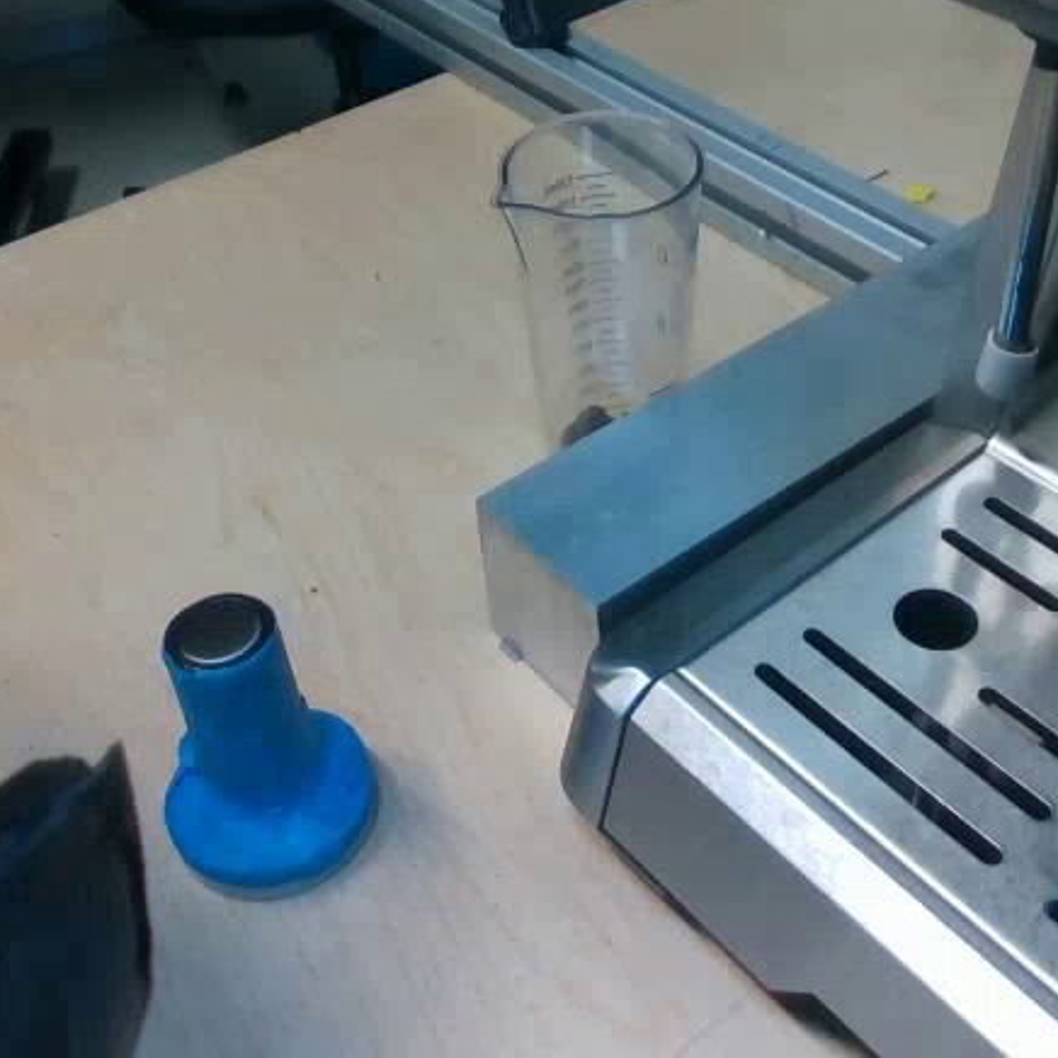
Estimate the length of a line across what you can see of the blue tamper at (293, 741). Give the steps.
True size ≈ 4.4 cm
Endpoints: (178, 745), (362, 740)
Apparent size = sqrt((362 - 178)^2 + (745 - 740)^2) = 184 px
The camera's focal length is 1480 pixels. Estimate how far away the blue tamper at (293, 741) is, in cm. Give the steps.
Distance = focal length * true size / apparent size = 1480 * 4.4 / 184 = 35.4 cm
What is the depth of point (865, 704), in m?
0.320
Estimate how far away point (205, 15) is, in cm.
125.8
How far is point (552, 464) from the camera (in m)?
0.389
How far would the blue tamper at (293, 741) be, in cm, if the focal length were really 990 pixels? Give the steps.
Distance = focal length * true size / apparent size = 990 * 4.4 / 184 = 23.7 cm
